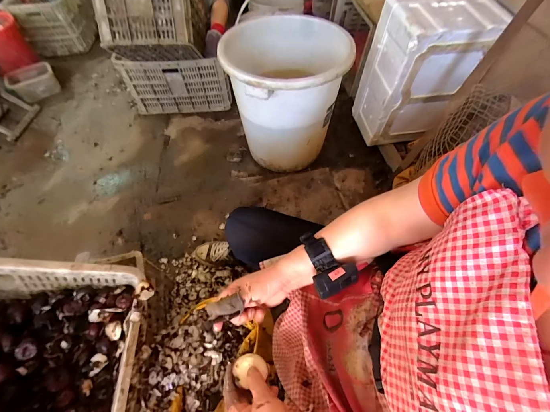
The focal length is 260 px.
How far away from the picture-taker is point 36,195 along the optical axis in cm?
119.9

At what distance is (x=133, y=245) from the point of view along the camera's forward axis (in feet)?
3.368

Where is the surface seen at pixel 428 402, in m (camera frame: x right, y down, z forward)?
(0.130, 0.166, 0.219)

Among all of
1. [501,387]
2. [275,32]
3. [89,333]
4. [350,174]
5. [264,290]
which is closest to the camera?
[501,387]

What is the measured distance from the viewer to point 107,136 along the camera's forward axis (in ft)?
4.577

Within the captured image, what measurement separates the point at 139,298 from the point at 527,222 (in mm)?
592

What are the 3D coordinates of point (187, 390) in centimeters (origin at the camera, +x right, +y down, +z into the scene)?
(-21.4, 45.4, 64.5)

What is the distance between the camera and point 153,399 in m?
0.616

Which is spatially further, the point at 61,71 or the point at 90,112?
the point at 61,71

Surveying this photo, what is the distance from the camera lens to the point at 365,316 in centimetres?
39.2

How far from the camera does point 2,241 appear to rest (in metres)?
1.096

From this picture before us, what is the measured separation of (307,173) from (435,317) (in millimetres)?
983

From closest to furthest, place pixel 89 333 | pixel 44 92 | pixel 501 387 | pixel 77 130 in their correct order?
pixel 501 387
pixel 89 333
pixel 77 130
pixel 44 92

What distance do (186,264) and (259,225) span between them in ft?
1.849

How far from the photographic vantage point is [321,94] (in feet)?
2.775

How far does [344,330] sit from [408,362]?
18.1cm

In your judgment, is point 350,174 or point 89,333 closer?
point 89,333

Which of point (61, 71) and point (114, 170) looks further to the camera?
point (61, 71)

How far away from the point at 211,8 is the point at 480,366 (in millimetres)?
1735

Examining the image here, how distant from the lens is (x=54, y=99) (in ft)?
5.243

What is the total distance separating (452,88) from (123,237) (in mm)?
1417

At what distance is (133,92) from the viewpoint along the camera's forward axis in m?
1.360

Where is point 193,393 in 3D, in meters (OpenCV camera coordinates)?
(-0.199, 0.459, 0.643)
